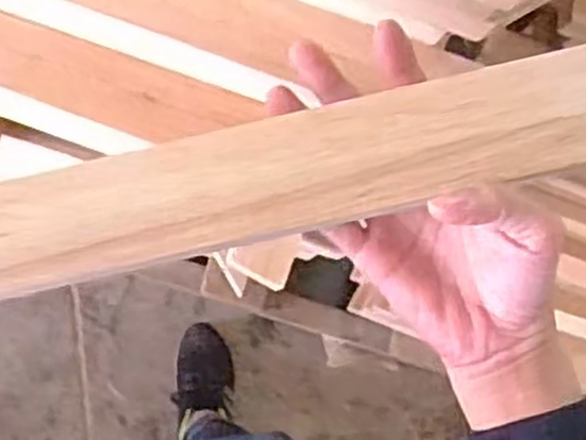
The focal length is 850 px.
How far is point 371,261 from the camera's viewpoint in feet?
1.378

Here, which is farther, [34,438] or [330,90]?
[34,438]

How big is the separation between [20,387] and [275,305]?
0.427 m

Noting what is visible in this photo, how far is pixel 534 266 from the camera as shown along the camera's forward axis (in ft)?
1.306

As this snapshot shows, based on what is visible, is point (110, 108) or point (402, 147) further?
point (110, 108)

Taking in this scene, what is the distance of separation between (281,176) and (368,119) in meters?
0.049

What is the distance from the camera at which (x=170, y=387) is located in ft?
4.443

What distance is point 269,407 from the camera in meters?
1.357

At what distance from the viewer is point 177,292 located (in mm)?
1356

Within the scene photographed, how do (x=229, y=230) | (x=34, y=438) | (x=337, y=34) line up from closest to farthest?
(x=229, y=230), (x=337, y=34), (x=34, y=438)

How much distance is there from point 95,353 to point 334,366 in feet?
1.249

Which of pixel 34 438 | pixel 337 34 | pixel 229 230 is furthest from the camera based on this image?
pixel 34 438

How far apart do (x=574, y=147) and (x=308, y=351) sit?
964 millimetres

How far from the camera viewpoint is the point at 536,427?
0.414 m

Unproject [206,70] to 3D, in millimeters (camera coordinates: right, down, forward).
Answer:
(-56, -97, 552)

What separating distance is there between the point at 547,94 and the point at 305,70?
0.370 feet

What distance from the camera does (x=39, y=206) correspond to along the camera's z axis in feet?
1.209

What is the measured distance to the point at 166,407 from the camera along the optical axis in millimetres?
1347

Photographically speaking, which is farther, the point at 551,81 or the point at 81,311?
the point at 81,311

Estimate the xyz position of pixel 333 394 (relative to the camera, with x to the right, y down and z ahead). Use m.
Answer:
(0.062, 0.275, 1.337)

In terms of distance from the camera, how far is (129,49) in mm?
554

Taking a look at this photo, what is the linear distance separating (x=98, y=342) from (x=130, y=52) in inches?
34.05

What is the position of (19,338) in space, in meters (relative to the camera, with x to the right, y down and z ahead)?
(-0.435, 0.189, 1.318)
